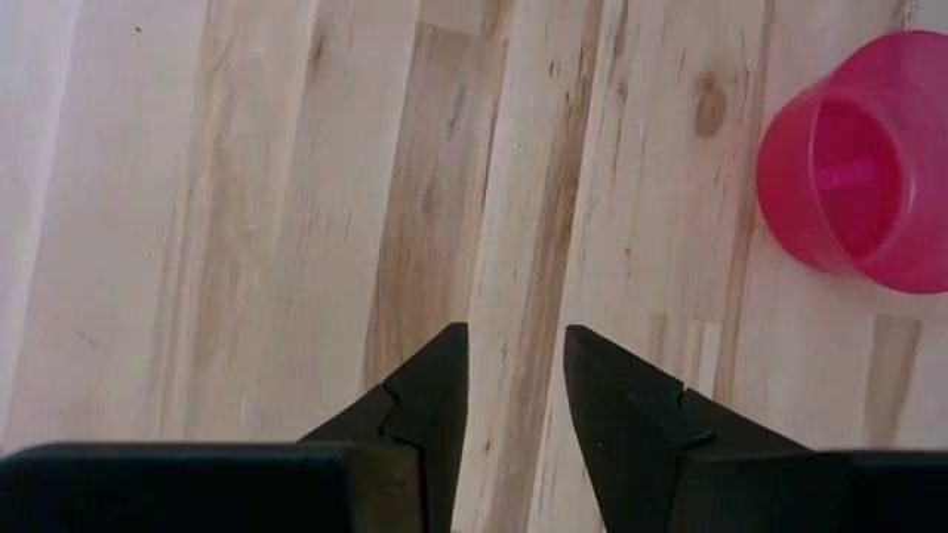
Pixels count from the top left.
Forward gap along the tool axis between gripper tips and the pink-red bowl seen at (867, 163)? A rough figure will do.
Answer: about 7 in
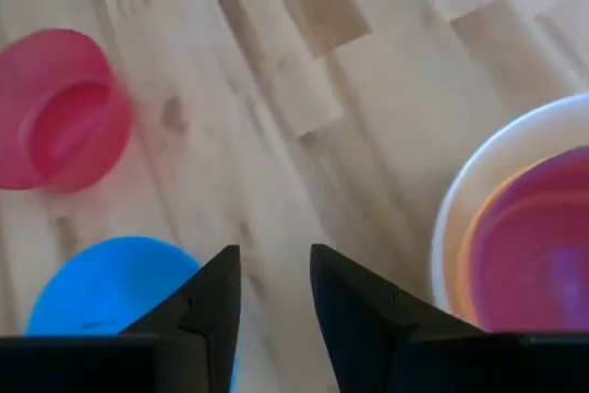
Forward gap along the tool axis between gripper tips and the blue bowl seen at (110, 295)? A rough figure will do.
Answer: about 4 in
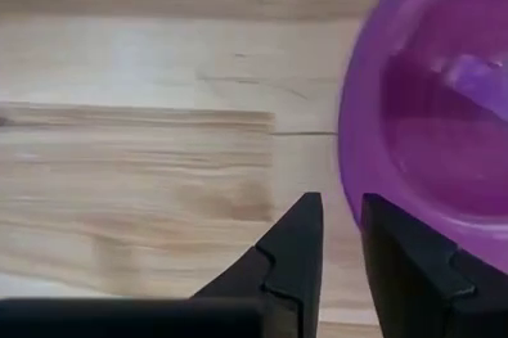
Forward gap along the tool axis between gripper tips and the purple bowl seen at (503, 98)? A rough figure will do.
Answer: about 2 in
